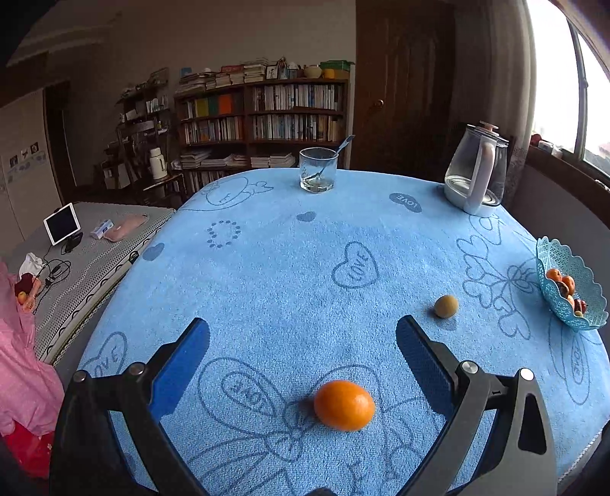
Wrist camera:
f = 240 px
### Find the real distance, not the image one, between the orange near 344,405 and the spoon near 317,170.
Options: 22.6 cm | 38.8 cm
38.8 cm

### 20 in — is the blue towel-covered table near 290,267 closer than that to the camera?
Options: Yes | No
Yes

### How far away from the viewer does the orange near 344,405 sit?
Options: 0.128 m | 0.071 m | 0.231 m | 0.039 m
0.128 m

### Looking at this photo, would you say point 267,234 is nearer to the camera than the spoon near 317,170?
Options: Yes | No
Yes

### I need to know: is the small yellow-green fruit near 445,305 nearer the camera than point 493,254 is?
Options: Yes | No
Yes

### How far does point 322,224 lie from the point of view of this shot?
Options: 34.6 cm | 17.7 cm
34.6 cm

